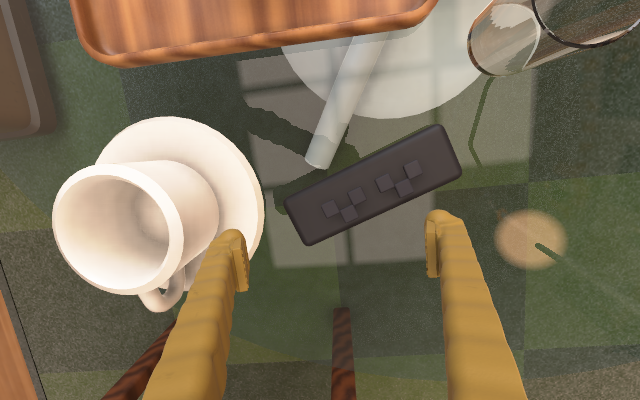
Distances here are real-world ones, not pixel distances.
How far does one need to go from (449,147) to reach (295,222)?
0.170 m

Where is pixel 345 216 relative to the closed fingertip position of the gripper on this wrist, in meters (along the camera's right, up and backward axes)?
(0.014, 0.018, -0.056)

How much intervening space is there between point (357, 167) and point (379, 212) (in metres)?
0.051

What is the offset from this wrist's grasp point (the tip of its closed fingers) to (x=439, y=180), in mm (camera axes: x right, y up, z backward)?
(106, 54, -47)

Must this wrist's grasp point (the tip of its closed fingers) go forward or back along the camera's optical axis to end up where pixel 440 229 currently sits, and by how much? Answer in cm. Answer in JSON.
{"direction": "back", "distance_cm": 4.0}

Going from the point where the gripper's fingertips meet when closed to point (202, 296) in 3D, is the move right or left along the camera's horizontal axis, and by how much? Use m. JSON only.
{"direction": "left", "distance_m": 0.069}

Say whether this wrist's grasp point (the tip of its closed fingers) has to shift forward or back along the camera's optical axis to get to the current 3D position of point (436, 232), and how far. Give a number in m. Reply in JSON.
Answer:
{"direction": "back", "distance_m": 0.048}

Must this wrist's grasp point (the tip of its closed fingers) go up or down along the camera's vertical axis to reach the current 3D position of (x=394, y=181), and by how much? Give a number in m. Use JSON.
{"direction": "up", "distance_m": 0.053}

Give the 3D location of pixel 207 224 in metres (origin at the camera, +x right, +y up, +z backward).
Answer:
(-0.109, -0.024, -0.272)

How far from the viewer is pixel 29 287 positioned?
35.36 inches

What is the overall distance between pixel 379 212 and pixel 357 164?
0.054 metres

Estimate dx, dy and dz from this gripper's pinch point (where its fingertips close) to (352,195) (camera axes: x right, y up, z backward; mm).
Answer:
(21, 40, -51)

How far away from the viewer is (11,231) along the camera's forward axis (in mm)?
864

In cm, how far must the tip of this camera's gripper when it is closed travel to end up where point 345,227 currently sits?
6.5

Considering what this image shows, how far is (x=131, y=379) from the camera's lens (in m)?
0.649

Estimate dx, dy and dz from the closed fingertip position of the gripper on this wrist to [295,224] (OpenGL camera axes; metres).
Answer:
(-0.037, 0.009, -0.066)

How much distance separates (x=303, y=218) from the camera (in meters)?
0.294

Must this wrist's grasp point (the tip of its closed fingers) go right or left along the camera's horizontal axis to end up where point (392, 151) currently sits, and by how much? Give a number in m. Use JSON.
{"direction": "right", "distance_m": 0.059}

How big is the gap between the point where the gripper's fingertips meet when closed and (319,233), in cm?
6.6

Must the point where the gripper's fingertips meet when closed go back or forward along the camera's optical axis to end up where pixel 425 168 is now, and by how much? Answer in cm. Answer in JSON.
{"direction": "forward", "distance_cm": 4.5}
